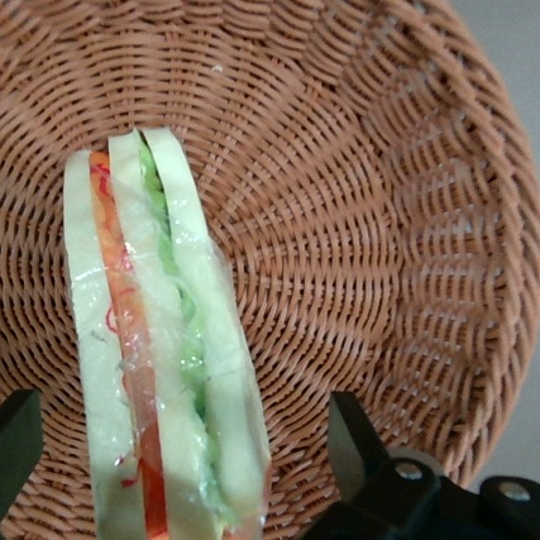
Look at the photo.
Operator: Would the sandwich be on the right or left hand side of a person looking over the camera's shoulder?
Options: right | left
Robot: left
Operator: To make the centring error on the sandwich worse, should the camera be rotated left or right?
Options: right | left
Robot: right
